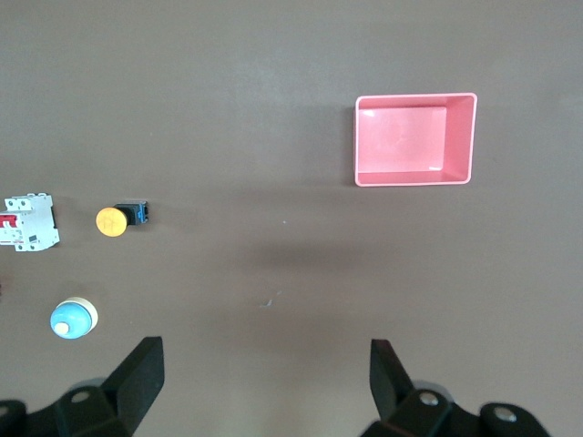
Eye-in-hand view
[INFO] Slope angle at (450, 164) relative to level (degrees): 83
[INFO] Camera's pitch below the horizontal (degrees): 77
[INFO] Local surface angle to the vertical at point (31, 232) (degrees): 3
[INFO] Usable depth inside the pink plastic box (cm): 5.9
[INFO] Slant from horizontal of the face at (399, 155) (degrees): 1
